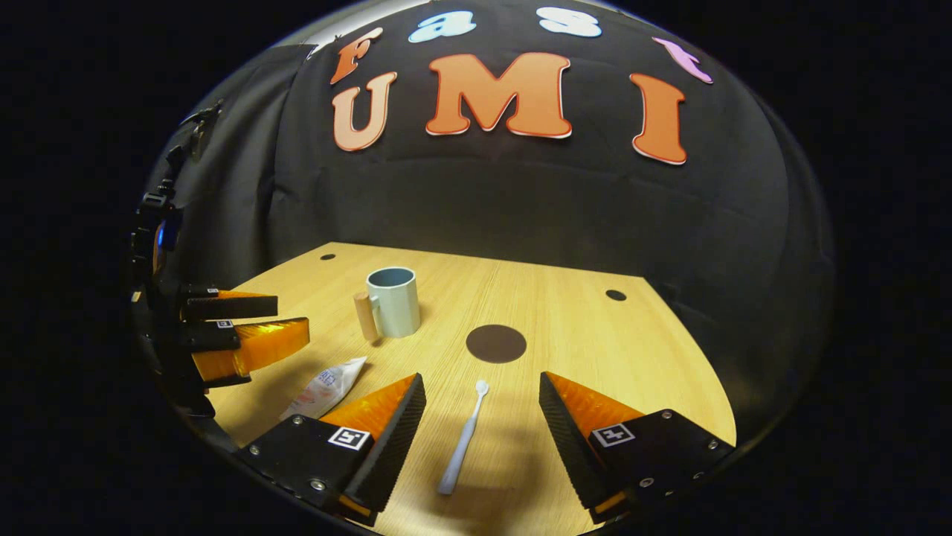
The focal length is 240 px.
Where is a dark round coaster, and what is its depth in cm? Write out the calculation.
Position in the image: (496, 343)
Endpoints: (466, 344), (526, 344)
Span in pixels = 526 - 466 = 60 px
True span ≈ 8.9 cm
Distance = focal length · true span / span in pixels = 240 · 8.9 / 60 = 35.6 cm
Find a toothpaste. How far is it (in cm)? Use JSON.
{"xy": [324, 387], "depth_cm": 20.2}
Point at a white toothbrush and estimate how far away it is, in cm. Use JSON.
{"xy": [462, 439], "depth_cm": 18.2}
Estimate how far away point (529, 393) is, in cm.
24.9
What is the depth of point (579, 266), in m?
0.61
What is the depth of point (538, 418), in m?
0.21
